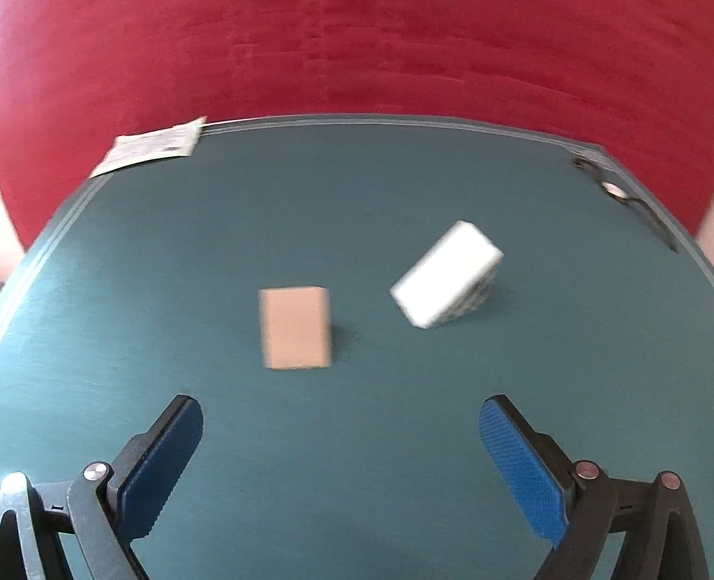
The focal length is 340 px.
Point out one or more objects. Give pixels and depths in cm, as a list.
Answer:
- tan wooden block (294, 328): 16.4 cm
- paper slip (154, 148): 34.5 cm
- teal desk (342, 197): 27.3 cm

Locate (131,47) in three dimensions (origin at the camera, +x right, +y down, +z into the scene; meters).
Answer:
(-0.316, -0.351, 0.321)

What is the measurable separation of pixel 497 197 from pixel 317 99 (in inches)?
11.14

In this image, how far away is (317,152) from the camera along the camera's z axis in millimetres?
333

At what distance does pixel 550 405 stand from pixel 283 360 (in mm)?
140

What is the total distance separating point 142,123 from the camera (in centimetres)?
40.2

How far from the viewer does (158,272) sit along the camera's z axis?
210 mm

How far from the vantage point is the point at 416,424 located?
14.8cm

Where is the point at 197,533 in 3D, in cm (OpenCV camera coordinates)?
(-6.6, 10.1, 10.7)

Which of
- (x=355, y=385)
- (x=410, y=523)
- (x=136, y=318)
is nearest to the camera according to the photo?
(x=410, y=523)

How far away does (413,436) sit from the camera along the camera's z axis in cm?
14.4

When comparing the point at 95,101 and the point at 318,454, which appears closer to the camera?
the point at 318,454

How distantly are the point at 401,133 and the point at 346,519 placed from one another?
384mm

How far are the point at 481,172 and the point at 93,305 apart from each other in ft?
1.178

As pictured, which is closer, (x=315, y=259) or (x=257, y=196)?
(x=315, y=259)

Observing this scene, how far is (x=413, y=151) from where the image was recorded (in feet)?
1.120

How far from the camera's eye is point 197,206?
0.869 feet

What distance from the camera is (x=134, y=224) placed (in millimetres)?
250
